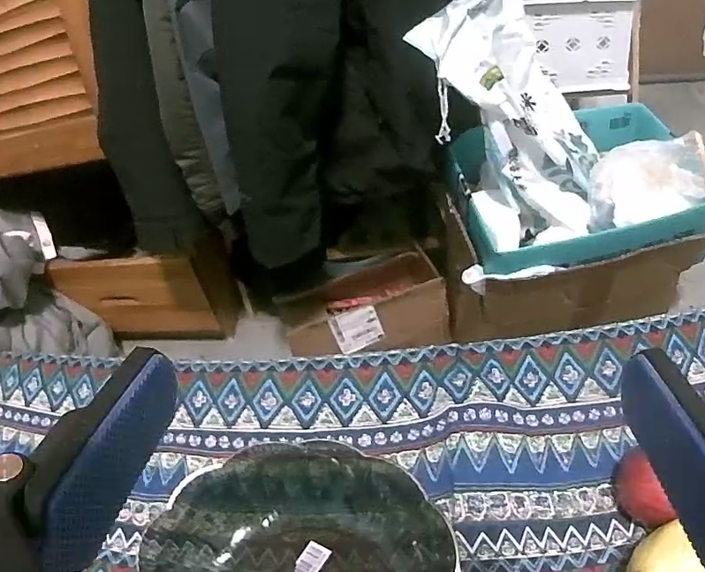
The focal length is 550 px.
The depth of the point at 191,196 is 71.6 centimetres.
The depth of the point at 206,447 is 48.0 centimetres.
The depth of the point at 178,568 is 37.4 centimetres.
The depth of the point at 151,432 is 10.4 centimetres.
The depth of the point at 698,129 is 133.5 centimetres.
The depth of the point at 370,432 is 46.4 centimetres.
The photo places the point at 397,500 at a depth of 37.5 centimetres.
The distance of the point at 698,129 from the point at 151,432 is about 170.1 centimetres.
